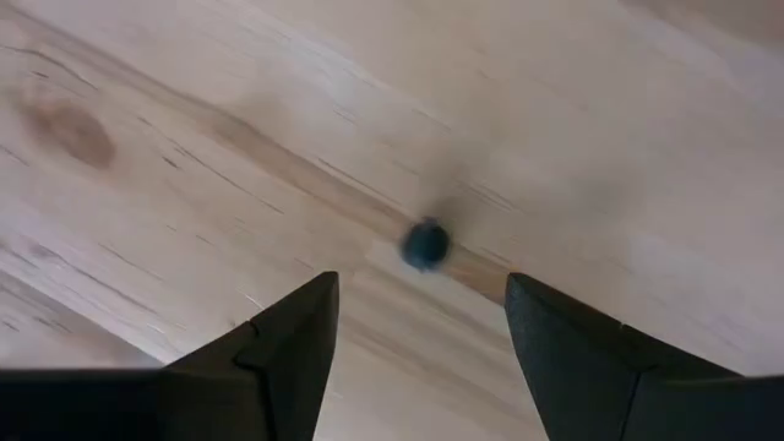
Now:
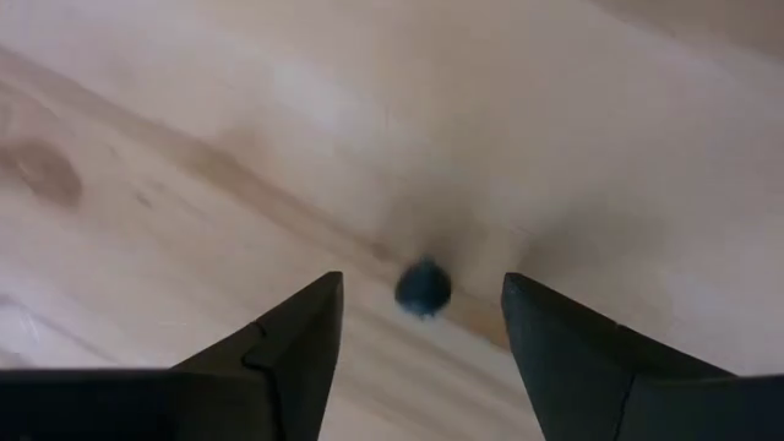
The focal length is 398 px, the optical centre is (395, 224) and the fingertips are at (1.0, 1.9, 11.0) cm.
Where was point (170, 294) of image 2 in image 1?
[195, 249]
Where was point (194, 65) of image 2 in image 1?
[215, 36]
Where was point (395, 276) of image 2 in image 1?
[399, 234]
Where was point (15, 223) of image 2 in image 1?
[52, 182]
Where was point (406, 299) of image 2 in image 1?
[408, 255]
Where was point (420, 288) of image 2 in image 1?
[422, 246]
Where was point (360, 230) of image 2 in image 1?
[370, 194]
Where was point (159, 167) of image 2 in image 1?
[185, 132]
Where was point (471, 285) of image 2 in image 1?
[470, 243]
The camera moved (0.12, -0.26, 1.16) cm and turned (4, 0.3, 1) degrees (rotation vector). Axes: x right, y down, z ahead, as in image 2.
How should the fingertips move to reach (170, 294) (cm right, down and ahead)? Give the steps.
In image 1: (195, 249)
Lens distortion: small
Corrected for the turn = (195, 249) rotated by (-4, -0.3, -1) degrees = (192, 281)
Disparity in x = 192 - 170 = 22 px
Pixels from centre = 192 - 395 = -203 px
Depth = (focal length * move right - pixels from centre * move ahead) / disparity = (398 * 0.12 - (-203) * 1.16) / 22 = (47.76 - (-235.48)) / 22 = 283.24 / 22 = 12.9 cm
Right of the camera = (x - centre x) * depth / focal length = (170 - 395) * 12.9 / 398 = -7.3 cm
Down from the camera = (y - centre y) * depth / focal length = (294 - 224) * 12.9 / 398 = 2.3 cm
Offset = (right, down, depth) - fingertips = (-7.3, 2.3, 12.9) - (1.0, 1.9, 11.0) = (-8.3, 0.4, 1.9) cm
Between the fingers? no
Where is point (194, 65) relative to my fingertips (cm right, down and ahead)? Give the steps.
In image 1: (215, 36)
Lens distortion: small
Corrected for the turn = (215, 36) rotated by (-4, -0.3, -1) degrees = (215, 72)
Disparity in x = 215 - 194 = 21 px
Pixels from centre = 215 - 395 = -180 px
Depth = (focal length * move right - pixels from centre * move ahead) / disparity = (398 * 0.12 - (-180) * 1.16) / 21 = (47.76 - (-208.8)) / 21 = 256.56 / 21 = 12.2 cm
Right of the camera = (x - centre x) * depth / focal length = (194 - 395) * 12.2 / 398 = -6.2 cm
Down from the camera = (y - centre y) * depth / focal length = (65 - 224) * 12.2 / 398 = -4.9 cm
Offset = (right, down, depth) - fingertips = (-6.2, -4.9, 12.2) - (1.0, 1.9, 11.0) = (-7.2, -6.8, 1.2) cm
Between the fingers? no
